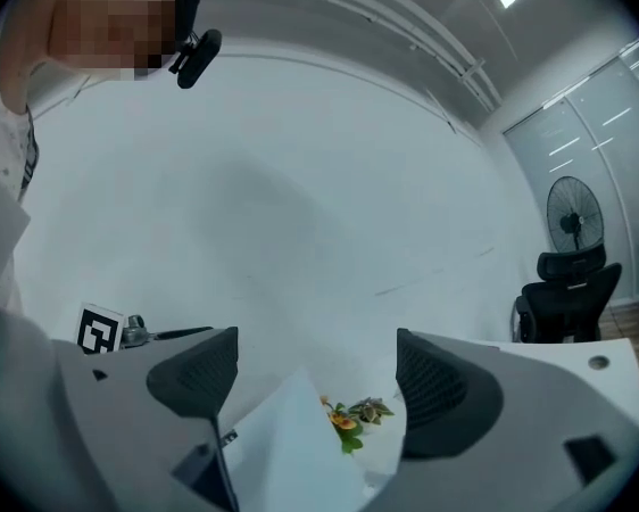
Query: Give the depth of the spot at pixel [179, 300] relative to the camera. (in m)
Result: 0.283 metres
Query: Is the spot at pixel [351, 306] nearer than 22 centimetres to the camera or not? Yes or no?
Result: No
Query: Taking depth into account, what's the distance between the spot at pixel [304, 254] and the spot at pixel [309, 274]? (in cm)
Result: 4.9 centimetres
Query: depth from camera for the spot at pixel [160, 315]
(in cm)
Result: 26.3 centimetres
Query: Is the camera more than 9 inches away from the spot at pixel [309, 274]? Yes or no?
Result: Yes
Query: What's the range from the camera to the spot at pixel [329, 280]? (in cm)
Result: 39.9 centimetres
